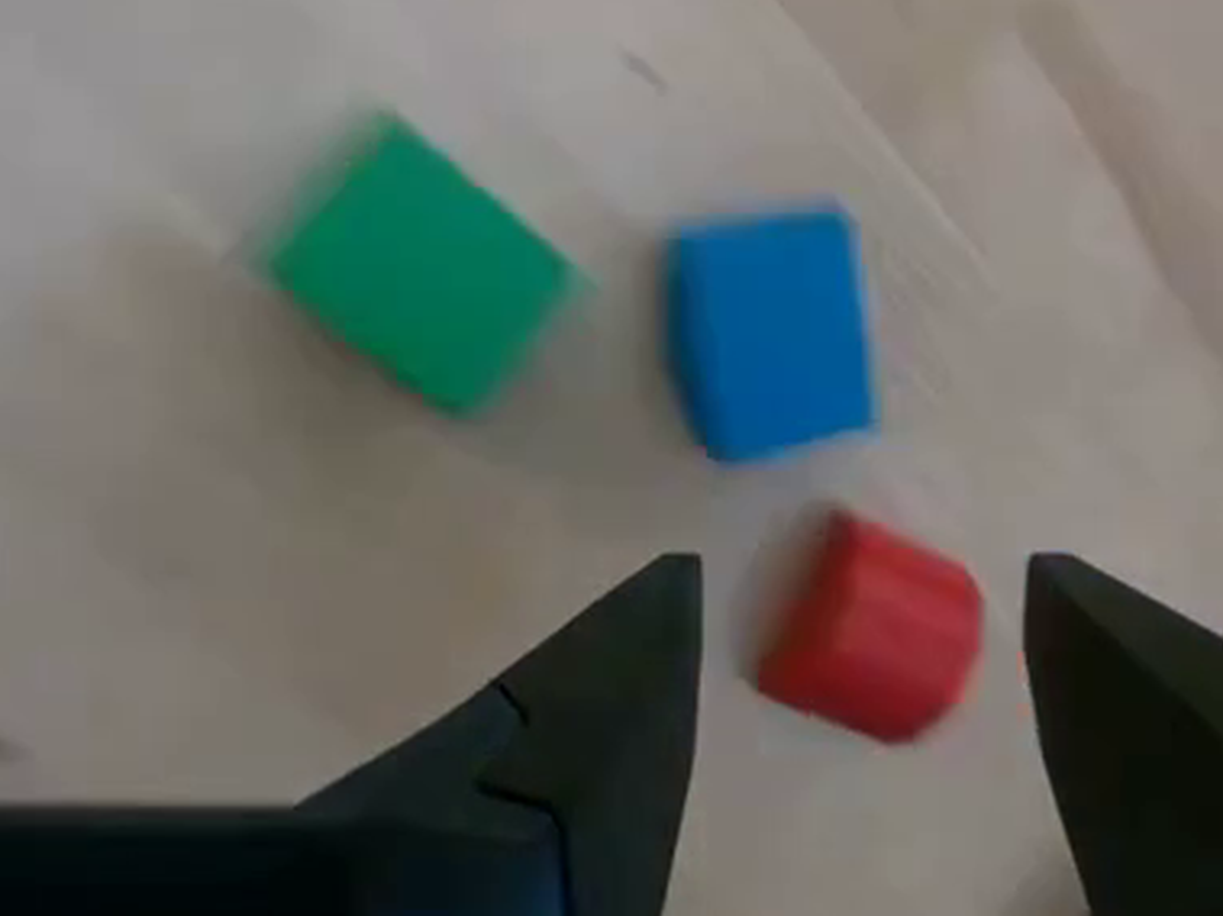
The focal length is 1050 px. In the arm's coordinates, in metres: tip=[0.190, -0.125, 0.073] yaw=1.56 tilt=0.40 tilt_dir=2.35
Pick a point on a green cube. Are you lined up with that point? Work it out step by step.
Green cube: pixel (417, 262)
Going straight down, the gripper lands at: (683, 481)
Error right in the picture ≈ -0.045 m
Error up in the picture ≈ 0.038 m
Picture right, in the arm's axes = (cos(yaw), sin(yaw)) = (cos(1.56), sin(1.56)) = (0.011, 1.000)
Picture up, in the arm's axes = (-sin(yaw), cos(yaw)) = (-1.000, 0.011)
Move = error right × picture right + error up × picture up = -0.045 × (0.011, 1.000) + 0.038 × (-1.000, 0.011) = (-0.038, -0.045) m
New position = tip + move = (0.190, -0.125) + (-0.038, -0.045) = (0.152, -0.170) m
Length of the move = √((-0.038)² + (-0.045)²) = 0.059 m
Lined up (within 0.02 m)? 0.059 ≥ 0.02, so no
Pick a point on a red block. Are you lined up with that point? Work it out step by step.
Red block: pixel (876, 627)
Going straight down, the gripper lands at: (683, 481)
Error right in the picture ≈ 0.030 m
Error up in the picture ≈ -0.025 m
Picture right, in the arm's axes = (cos(yaw), sin(yaw)) = (cos(1.56), sin(1.56)) = (0.011, 1.000)
Picture up, in the arm's axes = (-sin(yaw), cos(yaw)) = (-1.000, 0.011)
Move = error right × picture right + error up × picture up = 0.030 × (0.011, 1.000) + (-0.025) × (-1.000, 0.011) = (0.025, 0.030) m
New position = tip + move = (0.190, -0.125) + (0.025, 0.030) = (0.215, -0.095) m
Length of the move = √(0.025² + 0.030²) = 0.039 m
Lined up (within 0.02 m)? 0.039 ≥ 0.02, so no
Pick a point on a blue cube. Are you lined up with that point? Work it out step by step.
Blue cube: pixel (772, 330)
Going straight down, the gripper lands at: (683, 481)
Error right in the picture ≈ 0.011 m
Error up in the picture ≈ 0.027 m
Picture right, in the arm's axes = (cos(yaw), sin(yaw)) = (cos(1.56), sin(1.56)) = (0.011, 1.000)
Picture up, in the arm's axes = (-sin(yaw), cos(yaw)) = (-1.000, 0.011)
Move = error right × picture right + error up × picture up = 0.011 × (0.011, 1.000) + 0.027 × (-1.000, 0.011) = (-0.027, 0.011) m
New position = tip + move = (0.190, -0.125) + (-0.027, 0.011) = (0.163, -0.114) m
Length of the move = √((-0.027)² + 0.011²) = 0.029 m
Lined up (within 0.02 m)? 0.029 ≥ 0.02, so no
